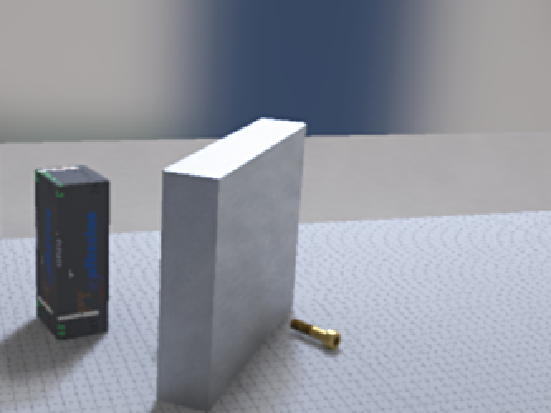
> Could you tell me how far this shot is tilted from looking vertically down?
74°
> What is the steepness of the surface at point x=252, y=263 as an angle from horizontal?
90°
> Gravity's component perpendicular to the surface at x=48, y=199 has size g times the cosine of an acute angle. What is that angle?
90°
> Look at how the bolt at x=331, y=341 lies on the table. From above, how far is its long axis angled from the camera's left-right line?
41°
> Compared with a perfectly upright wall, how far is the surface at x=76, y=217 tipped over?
0°
